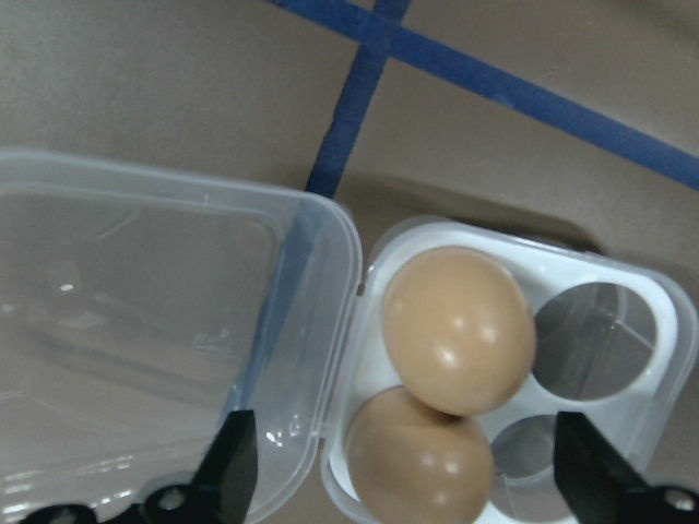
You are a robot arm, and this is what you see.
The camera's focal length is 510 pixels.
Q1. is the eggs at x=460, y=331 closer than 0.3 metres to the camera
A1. Yes

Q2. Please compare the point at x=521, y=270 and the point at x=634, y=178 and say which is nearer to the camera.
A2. The point at x=521, y=270

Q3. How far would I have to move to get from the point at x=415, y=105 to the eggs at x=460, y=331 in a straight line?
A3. About 0.082 metres

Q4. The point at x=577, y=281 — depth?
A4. About 0.149 metres

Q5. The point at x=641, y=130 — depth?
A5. About 0.172 metres

